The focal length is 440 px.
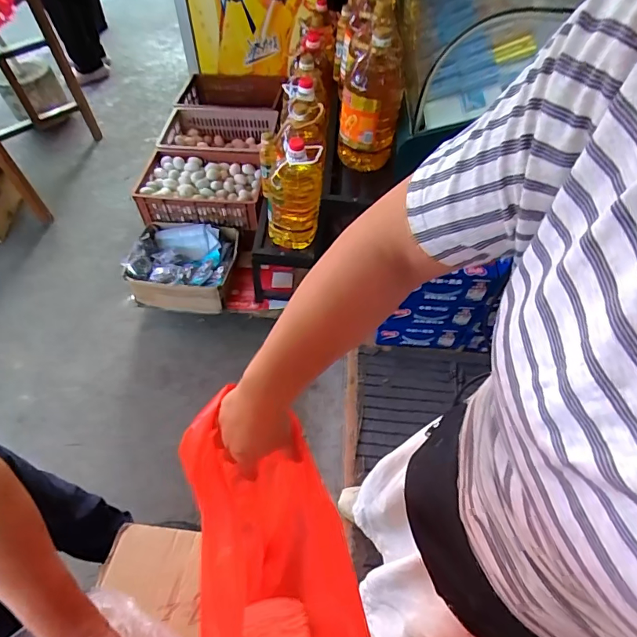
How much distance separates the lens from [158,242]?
1588 mm

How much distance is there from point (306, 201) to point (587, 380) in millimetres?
1094

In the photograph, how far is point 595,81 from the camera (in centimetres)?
21.1

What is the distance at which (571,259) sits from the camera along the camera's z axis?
0.23 m

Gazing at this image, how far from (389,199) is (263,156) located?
1.12m

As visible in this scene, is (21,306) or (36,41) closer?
(21,306)

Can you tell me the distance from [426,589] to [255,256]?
986mm

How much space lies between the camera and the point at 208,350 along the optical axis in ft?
5.04

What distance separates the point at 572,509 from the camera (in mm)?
226

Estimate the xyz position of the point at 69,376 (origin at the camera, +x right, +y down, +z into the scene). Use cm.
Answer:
(-84.3, 19.5, 148.1)

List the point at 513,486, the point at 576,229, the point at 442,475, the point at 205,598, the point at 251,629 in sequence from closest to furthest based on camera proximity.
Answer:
the point at 576,229 → the point at 513,486 → the point at 205,598 → the point at 442,475 → the point at 251,629

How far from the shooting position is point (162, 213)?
5.328 feet

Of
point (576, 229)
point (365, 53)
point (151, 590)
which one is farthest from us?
point (365, 53)

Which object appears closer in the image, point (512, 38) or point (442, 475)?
point (442, 475)

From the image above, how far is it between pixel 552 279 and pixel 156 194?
1.61 metres

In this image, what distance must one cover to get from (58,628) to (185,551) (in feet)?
0.63

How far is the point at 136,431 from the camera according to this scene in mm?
1344

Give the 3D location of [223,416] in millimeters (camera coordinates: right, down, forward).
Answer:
(-101, 103, 464)

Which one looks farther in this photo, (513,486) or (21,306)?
(21,306)

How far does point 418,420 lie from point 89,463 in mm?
966

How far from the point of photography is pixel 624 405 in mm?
200

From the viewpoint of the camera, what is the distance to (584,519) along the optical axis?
0.22 metres

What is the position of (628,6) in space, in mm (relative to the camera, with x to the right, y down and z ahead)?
(142, -143, 201)
